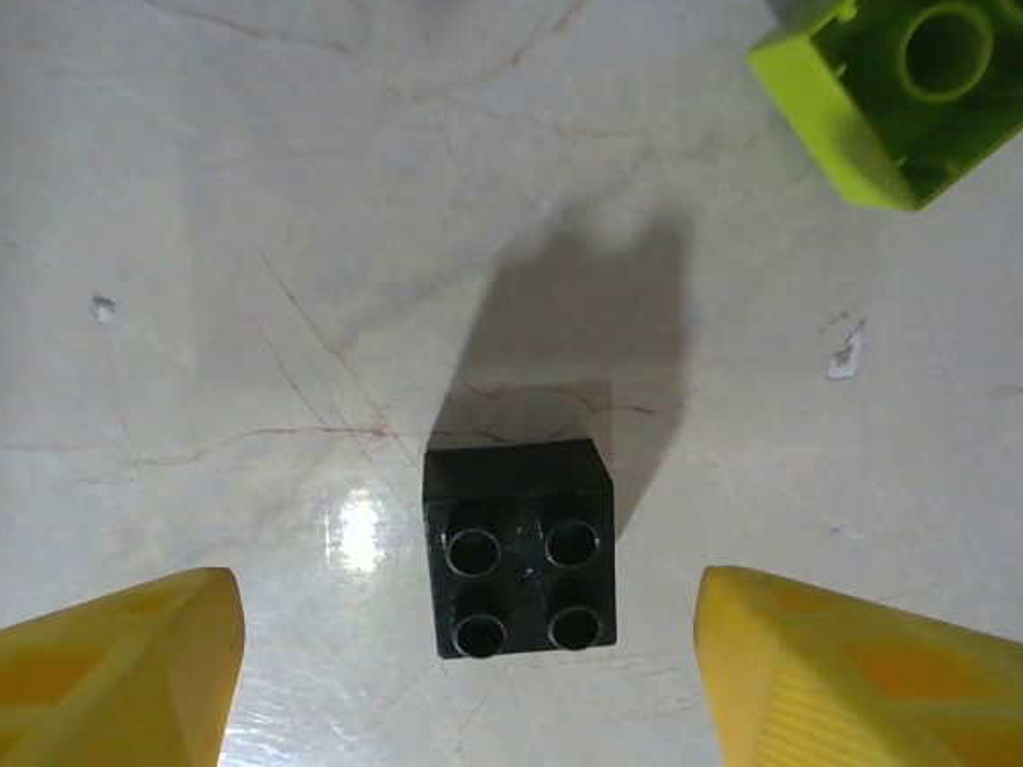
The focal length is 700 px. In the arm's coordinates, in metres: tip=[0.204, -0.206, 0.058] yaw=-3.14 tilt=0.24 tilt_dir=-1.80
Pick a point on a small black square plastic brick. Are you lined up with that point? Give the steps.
Small black square plastic brick: at (517, 516)
Going straight down, the gripper lands at: (459, 528)
Error right in the image ≈ 0.010 m
Error up in the image ≈ 0.001 m
Image right, in the arm's axes = (cos(yaw), sin(yaw)) = (cos(-3.14), sin(-3.14)) = (-1.000, -0.002)
Image up, in the arm's axes = (-sin(yaw), cos(yaw)) = (0.002, -1.000)
Move = error right · image right + error up · image up = 0.010 · (-1.000, -0.002) + 0.001 · (0.002, -1.000) = (-0.010, -0.001) m
Goal = tip + move = (0.204, -0.206) + (-0.010, -0.001) = (0.194, -0.207) m
Distance to move = √((-0.010)² + (-0.001)²) = 0.010 m
Lined up (within 0.02 m)? 0.010 < 0.02, so yes
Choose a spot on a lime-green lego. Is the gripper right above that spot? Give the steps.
Lime-green lego: at (906, 72)
Going straight down, the gripper lands at: (459, 528)
Error right in the image ≈ 0.064 m
Error up in the image ≈ 0.070 m
Image right, in the arm's axes = (cos(yaw), sin(yaw)) = (cos(-3.14), sin(-3.14)) = (-1.000, -0.002)
Image up, in the arm's axes = (-sin(yaw), cos(yaw)) = (0.002, -1.000)
Move = error right · image right + error up · image up = 0.064 · (-1.000, -0.002) + 0.070 · (0.002, -1.000) = (-0.064, -0.070) m
Goal = tip + move = (0.204, -0.206) + (-0.064, -0.070) = (0.140, -0.276) m
Distance to move = √((-0.064)² + (-0.070)²) = 0.095 m
Lined up (within 0.02 m)? 0.095 ≥ 0.02, so no
